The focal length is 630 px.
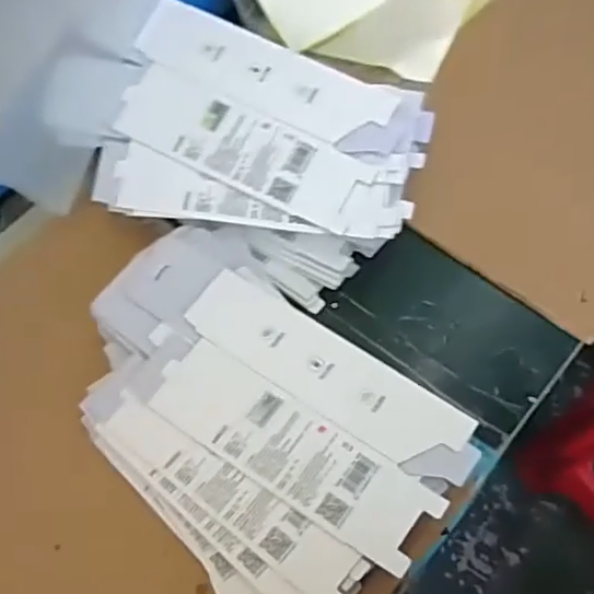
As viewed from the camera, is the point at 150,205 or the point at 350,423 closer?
the point at 350,423

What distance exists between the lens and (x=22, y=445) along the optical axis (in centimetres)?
44.1

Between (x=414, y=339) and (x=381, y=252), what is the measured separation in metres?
0.083

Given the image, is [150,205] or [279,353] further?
[150,205]

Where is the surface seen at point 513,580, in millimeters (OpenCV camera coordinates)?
(399, 520, 1083)

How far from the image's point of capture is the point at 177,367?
445mm

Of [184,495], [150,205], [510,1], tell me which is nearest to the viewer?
[184,495]

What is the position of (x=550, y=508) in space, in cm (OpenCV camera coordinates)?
(48.3, 40.4, 115.3)

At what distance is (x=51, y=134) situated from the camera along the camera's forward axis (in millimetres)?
535

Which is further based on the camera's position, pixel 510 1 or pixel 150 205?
pixel 510 1

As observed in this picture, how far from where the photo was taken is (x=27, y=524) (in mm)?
416

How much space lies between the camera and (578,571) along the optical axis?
42.69 inches

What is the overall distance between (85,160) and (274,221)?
0.532ft

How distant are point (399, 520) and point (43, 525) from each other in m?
0.249

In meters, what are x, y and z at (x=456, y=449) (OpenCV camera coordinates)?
(0.105, 0.102, 0.407)

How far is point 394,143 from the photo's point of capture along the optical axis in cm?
52.7

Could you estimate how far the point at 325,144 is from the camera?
0.521 metres

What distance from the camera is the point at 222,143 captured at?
0.529 metres

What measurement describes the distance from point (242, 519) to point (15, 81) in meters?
0.393

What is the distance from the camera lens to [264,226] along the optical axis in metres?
0.513

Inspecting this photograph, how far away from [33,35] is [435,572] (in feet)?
3.263

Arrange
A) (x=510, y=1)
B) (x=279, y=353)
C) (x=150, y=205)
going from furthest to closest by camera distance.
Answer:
(x=510, y=1) → (x=150, y=205) → (x=279, y=353)

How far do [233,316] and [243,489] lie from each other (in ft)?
0.420
